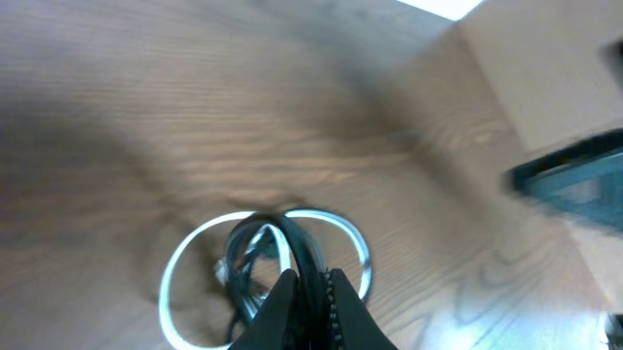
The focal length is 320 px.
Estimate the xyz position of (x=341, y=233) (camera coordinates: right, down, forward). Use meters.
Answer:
(0.028, 0.061, 0.332)

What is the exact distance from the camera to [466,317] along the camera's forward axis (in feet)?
1.328

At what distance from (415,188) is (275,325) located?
1.346 ft

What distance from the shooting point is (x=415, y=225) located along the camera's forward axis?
0.413 m

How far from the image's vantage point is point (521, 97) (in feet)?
2.609

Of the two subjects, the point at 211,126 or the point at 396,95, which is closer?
the point at 211,126

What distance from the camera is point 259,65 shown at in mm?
354

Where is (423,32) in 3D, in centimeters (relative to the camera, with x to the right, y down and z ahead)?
(24.1, -31.4, 69.1)

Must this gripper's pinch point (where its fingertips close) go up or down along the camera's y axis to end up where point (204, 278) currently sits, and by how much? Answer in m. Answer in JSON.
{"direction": "down", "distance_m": 0.044}

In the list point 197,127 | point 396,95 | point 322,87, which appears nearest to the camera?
point 197,127

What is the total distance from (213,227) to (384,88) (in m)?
0.355

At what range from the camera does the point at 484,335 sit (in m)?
0.413

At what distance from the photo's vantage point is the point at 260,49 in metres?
0.365

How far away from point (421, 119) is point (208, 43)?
1.182 ft

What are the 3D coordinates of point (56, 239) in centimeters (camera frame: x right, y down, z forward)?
(-15.9, 4.0, 19.4)

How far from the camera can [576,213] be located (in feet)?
0.567

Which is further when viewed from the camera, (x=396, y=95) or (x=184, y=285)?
(x=396, y=95)

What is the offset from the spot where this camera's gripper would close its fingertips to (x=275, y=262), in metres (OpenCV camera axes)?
(-0.032, 0.042, 0.177)

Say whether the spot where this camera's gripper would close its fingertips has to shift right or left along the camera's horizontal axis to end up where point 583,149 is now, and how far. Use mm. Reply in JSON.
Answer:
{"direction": "right", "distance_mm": 159}

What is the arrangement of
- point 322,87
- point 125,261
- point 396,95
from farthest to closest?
point 396,95 → point 322,87 → point 125,261

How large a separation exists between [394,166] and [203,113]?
0.261 m

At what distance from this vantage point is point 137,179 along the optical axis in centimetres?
23.4

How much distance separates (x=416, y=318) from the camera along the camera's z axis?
351mm

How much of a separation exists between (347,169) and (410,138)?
16.5 cm

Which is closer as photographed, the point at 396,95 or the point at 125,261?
the point at 125,261

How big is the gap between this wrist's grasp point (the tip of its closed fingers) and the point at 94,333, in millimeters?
171

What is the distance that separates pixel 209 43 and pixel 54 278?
24.6 cm
